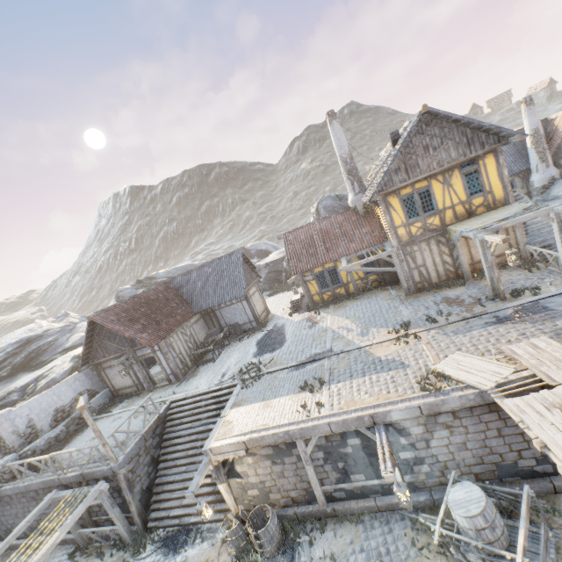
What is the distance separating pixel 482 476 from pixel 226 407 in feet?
31.1

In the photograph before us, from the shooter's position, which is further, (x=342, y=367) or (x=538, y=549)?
(x=342, y=367)

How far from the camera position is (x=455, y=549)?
6.99 meters

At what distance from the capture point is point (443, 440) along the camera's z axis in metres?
8.61

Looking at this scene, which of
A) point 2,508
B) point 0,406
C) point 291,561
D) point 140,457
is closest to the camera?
point 291,561

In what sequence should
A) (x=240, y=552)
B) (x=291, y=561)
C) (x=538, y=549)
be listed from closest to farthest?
(x=538, y=549)
(x=291, y=561)
(x=240, y=552)

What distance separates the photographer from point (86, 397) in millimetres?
12305

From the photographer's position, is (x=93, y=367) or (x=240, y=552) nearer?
(x=240, y=552)

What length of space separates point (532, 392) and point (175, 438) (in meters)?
14.7

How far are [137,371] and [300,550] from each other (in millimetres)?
13812

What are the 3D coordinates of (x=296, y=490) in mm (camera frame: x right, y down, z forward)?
(551, 7506, 10070)

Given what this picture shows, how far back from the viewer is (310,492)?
9.94 meters

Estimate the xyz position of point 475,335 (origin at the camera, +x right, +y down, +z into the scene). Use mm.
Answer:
(7257, 2015, 10484)

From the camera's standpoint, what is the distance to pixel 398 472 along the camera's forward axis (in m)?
8.62

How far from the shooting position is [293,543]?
30.8ft

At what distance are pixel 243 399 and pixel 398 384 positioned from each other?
6810 millimetres

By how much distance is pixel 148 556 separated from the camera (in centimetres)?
1105

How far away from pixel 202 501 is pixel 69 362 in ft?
60.5

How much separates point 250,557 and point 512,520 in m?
7.77

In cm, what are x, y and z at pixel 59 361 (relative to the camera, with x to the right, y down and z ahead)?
(-1950, 707, 2472)

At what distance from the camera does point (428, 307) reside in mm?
13875

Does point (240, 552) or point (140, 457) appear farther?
point (140, 457)

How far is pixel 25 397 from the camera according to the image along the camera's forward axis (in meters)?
20.9
